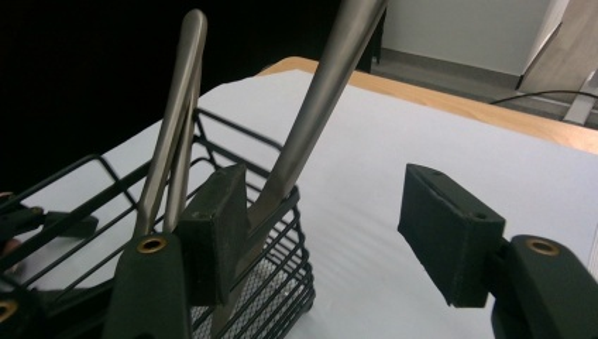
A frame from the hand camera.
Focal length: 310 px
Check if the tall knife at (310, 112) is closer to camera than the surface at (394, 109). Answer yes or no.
Yes.
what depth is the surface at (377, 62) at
Approximately 1926mm.
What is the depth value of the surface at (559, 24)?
Approximately 1930mm.
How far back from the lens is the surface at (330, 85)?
Approximately 114mm.
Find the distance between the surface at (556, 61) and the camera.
Approximately 1676mm.
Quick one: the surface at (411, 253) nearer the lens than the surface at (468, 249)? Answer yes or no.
No.
